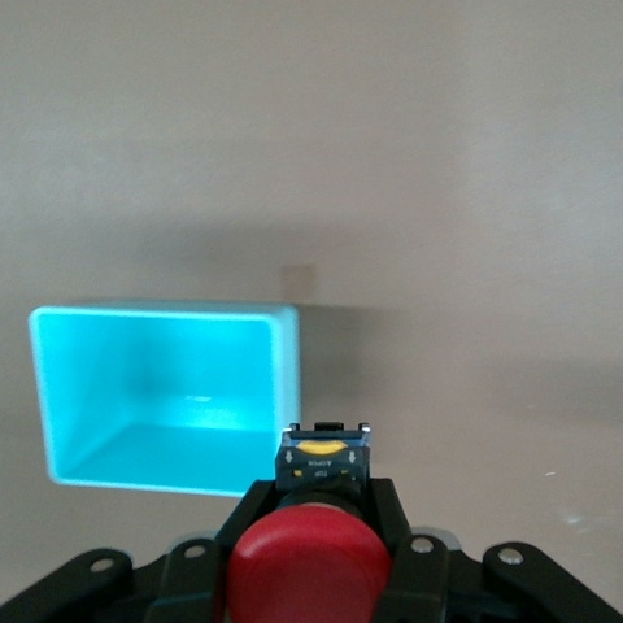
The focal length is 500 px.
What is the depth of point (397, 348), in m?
0.335
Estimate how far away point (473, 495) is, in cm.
35.0
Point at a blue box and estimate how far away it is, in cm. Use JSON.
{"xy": [166, 396], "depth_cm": 36.0}
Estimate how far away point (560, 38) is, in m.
0.287
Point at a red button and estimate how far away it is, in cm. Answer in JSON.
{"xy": [308, 563], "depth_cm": 10.9}
